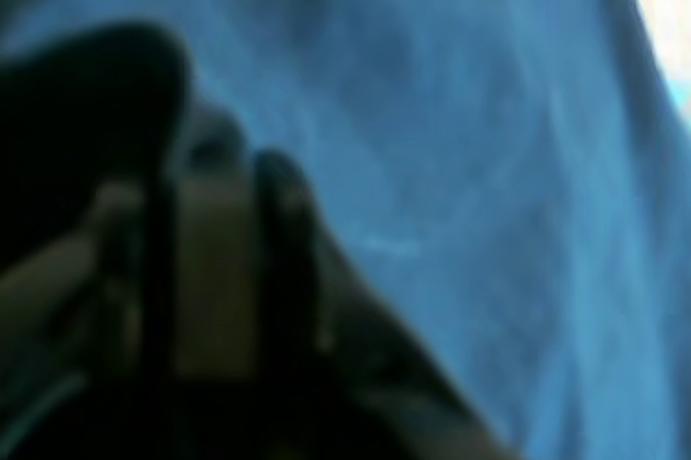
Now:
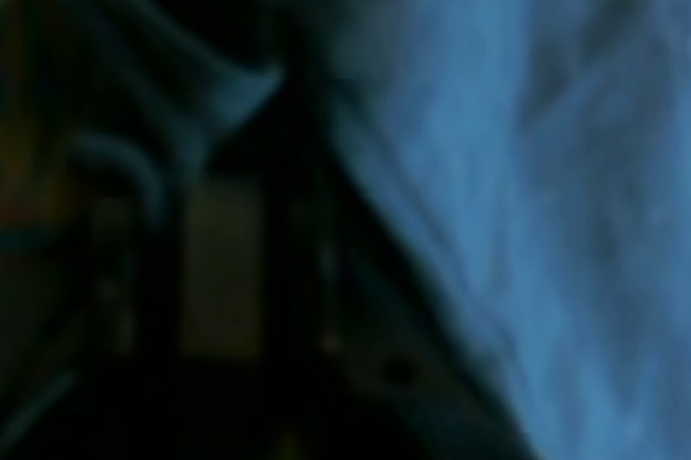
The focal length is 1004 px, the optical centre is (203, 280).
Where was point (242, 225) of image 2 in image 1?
on the gripper
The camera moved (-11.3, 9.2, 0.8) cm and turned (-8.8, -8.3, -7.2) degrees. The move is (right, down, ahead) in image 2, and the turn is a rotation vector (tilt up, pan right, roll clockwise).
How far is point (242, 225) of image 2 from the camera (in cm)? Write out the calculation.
In image 1: it moves with the camera, so can't triangulate
Estimated depth ≈ 10.2 cm
